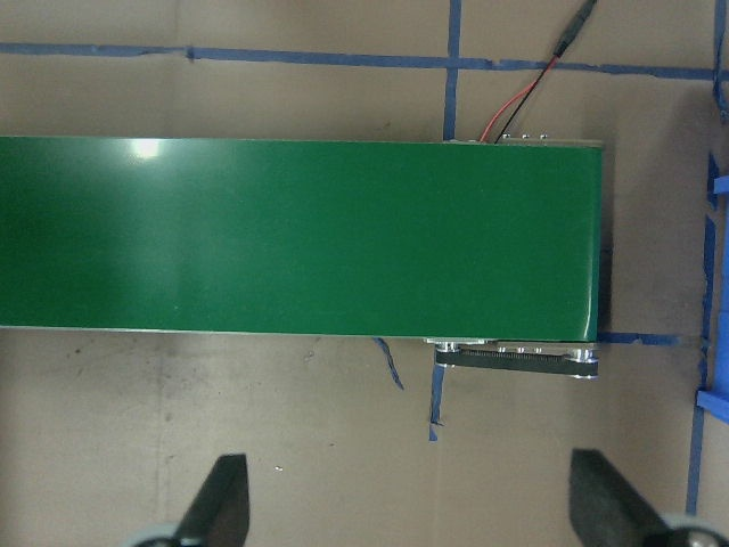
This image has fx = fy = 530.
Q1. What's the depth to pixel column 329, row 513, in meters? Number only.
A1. 0.49

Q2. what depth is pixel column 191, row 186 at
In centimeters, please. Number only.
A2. 41

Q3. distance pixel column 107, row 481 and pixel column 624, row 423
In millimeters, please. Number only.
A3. 476

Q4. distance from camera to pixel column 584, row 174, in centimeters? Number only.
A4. 40

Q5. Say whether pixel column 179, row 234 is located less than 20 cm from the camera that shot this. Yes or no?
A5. No

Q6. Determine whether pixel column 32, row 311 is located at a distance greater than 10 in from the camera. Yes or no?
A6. Yes

